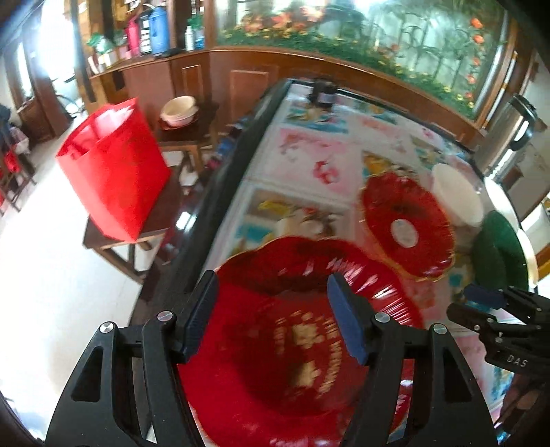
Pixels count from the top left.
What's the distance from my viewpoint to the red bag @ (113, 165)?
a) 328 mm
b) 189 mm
a) 328 mm
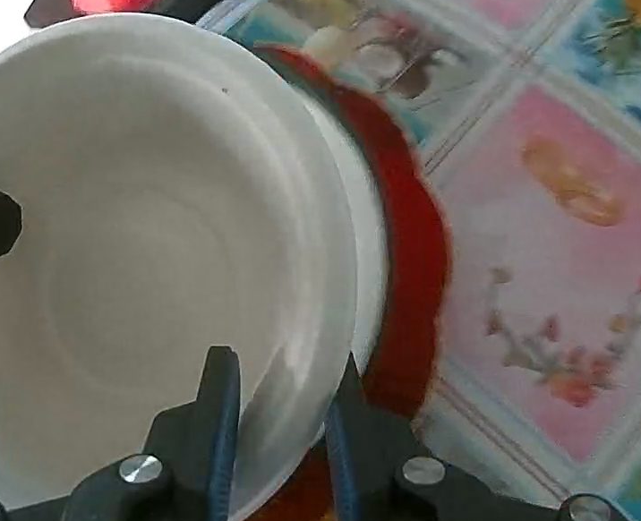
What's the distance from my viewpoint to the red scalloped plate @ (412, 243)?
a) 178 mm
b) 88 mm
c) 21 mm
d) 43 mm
a) 178 mm
